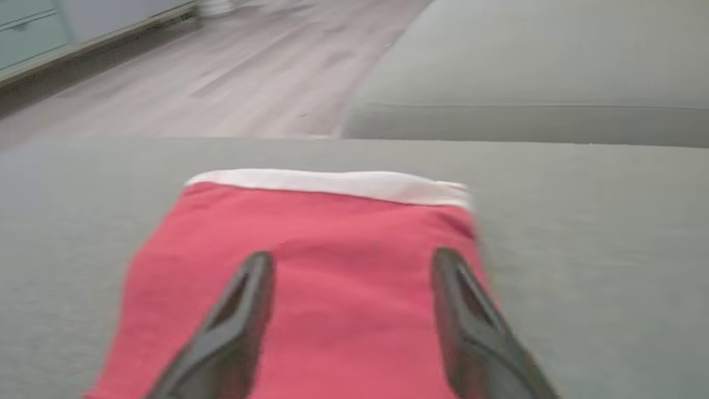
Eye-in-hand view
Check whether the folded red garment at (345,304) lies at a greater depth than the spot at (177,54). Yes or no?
no

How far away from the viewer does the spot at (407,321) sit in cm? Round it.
17

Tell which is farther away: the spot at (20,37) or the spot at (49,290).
spot at (20,37)

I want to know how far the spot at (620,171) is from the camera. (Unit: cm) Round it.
31

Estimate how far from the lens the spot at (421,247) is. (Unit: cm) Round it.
20

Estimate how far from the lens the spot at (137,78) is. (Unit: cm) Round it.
223

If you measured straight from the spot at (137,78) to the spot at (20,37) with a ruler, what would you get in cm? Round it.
48

